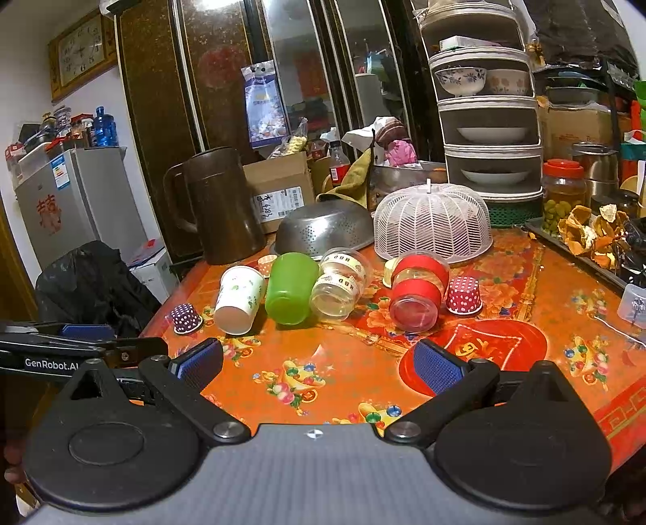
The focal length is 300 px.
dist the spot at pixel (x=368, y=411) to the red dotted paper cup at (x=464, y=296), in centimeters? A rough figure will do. I'd say 17 cm.
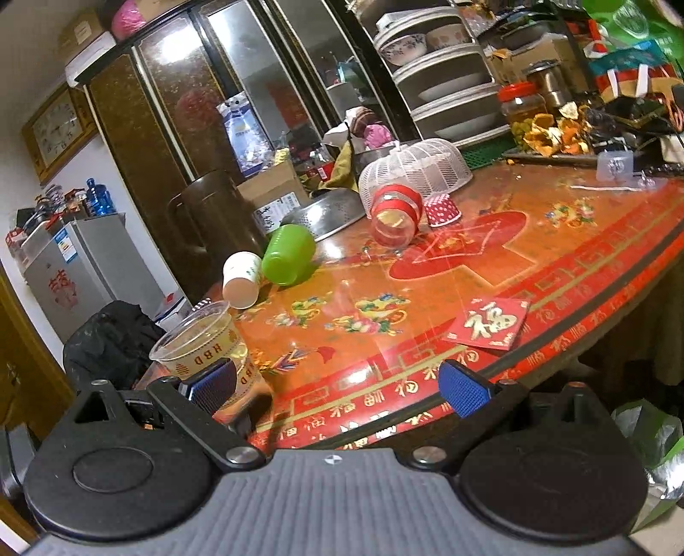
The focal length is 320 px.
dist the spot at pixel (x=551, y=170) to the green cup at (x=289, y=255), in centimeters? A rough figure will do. I'd say 41 cm.
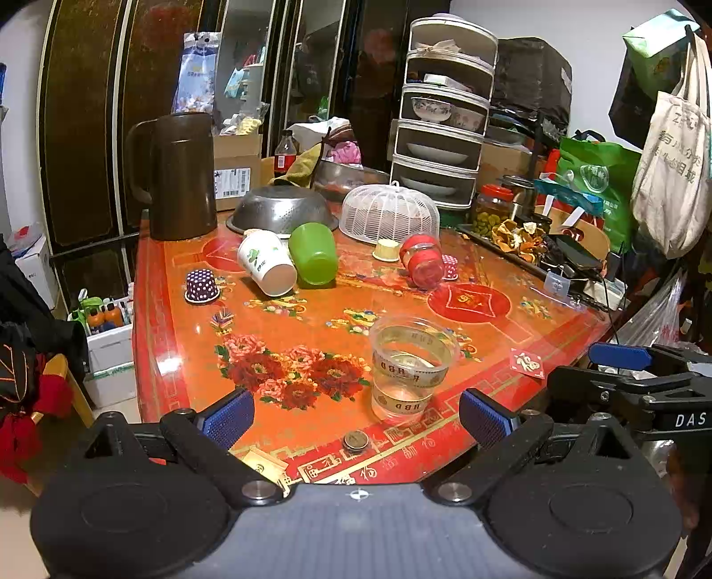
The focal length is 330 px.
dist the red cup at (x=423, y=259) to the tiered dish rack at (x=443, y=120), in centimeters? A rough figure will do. I'd say 44 cm.
